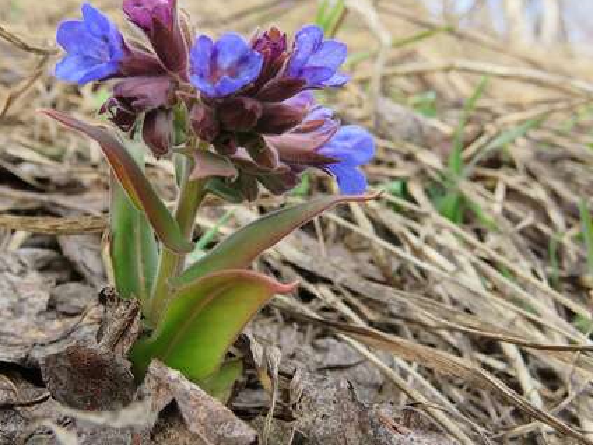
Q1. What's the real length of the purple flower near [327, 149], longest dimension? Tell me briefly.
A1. About 2.6cm.

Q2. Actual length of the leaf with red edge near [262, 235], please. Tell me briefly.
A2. close to 5.7cm

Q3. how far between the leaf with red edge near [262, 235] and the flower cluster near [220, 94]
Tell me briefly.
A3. About 4.2cm, straight-line.

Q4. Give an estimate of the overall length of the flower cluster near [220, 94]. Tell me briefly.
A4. That's around 8.3cm.

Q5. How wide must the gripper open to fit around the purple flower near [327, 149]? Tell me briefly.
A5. About 1.3cm across.

